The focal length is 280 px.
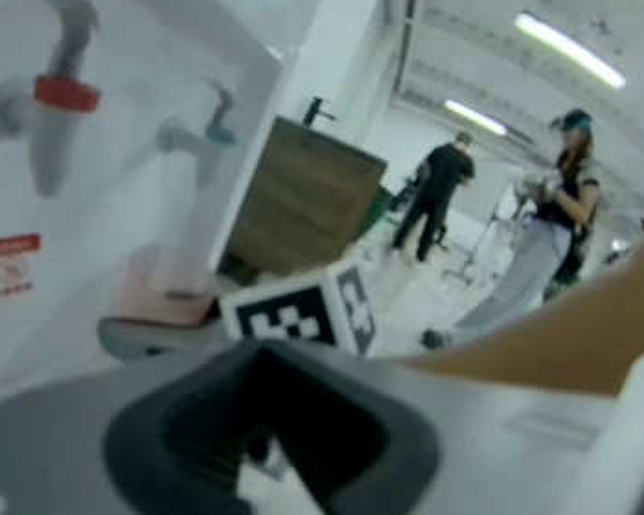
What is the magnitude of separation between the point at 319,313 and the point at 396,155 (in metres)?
5.72

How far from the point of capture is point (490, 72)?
3.23 m

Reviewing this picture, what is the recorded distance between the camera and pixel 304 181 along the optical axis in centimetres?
89.7

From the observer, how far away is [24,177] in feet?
0.28

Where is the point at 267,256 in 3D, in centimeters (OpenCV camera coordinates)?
(-19.6, 0.0, 100.9)

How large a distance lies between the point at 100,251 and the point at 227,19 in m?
0.18

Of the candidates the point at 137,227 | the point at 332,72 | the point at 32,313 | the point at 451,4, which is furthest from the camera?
the point at 451,4

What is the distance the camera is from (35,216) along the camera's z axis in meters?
0.10

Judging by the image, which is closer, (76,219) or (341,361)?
(341,361)

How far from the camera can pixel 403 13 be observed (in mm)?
2303

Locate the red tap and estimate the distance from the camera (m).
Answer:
(61, 100), 0.056 m

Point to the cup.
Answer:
(162, 284)

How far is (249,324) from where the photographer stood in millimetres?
130

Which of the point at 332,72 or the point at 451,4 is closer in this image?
the point at 332,72

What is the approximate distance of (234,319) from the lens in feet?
0.42

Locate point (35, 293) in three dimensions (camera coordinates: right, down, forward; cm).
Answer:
(-17.8, 3.3, 12.2)

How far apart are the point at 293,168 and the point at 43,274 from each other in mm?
831

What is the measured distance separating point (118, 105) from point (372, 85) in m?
3.37

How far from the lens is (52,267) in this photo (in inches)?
5.00

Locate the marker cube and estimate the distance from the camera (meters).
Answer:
(304, 311), 0.132 meters
